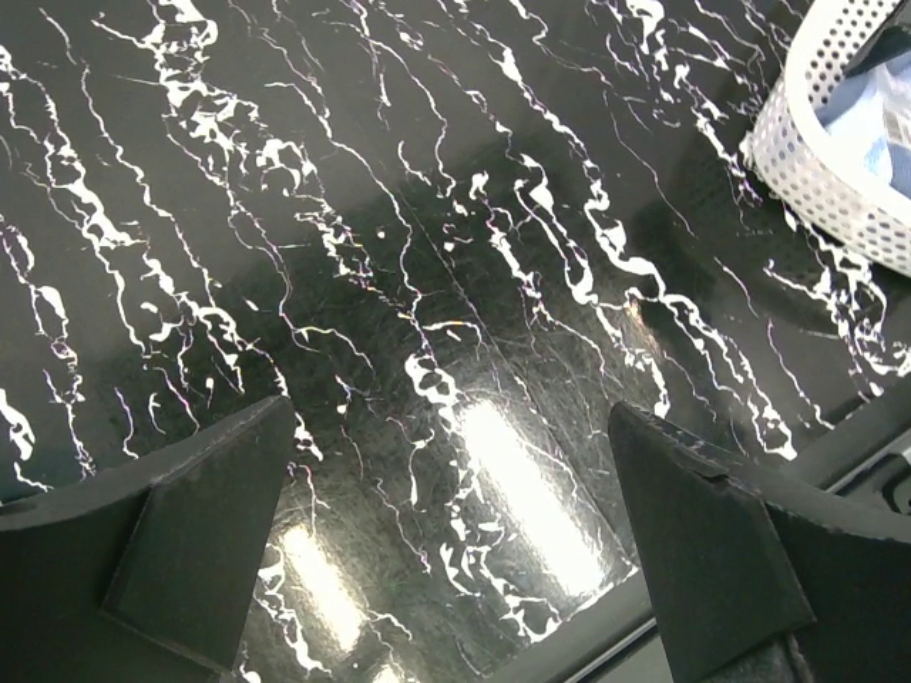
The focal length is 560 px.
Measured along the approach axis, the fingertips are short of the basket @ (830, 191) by 23.5 centimeters.
